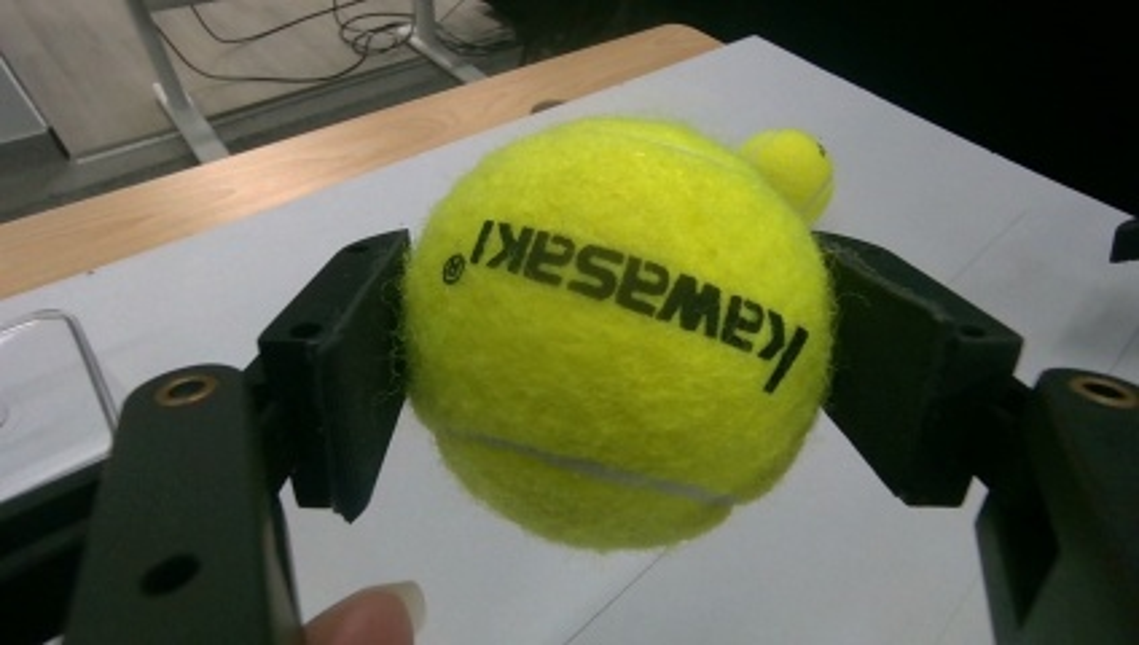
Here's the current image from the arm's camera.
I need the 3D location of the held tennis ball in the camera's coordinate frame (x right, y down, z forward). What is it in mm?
7, 1, 77
